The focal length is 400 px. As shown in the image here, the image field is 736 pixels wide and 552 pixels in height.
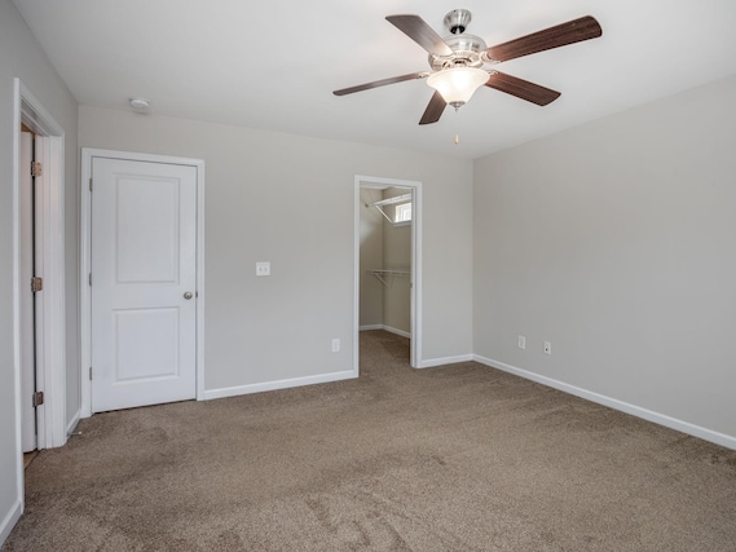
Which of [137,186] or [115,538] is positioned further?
[137,186]

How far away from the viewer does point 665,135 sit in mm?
2899

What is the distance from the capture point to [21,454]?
6.20ft

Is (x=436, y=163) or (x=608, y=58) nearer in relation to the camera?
(x=608, y=58)

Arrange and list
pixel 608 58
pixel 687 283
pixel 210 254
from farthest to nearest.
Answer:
pixel 210 254 → pixel 687 283 → pixel 608 58

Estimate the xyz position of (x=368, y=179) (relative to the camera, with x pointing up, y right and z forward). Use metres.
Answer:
(1.01, 0.00, 4.12)

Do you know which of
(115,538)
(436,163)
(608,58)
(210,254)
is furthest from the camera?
(436,163)

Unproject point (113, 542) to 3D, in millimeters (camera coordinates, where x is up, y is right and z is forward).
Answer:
(-1144, -1095, 1705)

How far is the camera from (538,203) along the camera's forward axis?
3934mm

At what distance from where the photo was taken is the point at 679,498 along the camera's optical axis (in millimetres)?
2055

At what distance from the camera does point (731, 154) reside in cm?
257

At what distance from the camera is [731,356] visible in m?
2.59

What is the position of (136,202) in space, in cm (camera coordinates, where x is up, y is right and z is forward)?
(60, -187, 320)

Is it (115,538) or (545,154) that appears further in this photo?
(545,154)

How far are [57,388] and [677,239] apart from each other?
434 cm

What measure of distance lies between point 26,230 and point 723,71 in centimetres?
448

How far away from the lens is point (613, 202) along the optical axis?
3.27 m

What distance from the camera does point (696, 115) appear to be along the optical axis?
273 cm

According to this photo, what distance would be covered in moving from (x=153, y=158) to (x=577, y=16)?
3068mm

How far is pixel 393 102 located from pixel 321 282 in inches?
70.5

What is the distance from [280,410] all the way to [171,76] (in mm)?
2548

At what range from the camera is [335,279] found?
4014 mm

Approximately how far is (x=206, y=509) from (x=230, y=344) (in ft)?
5.77
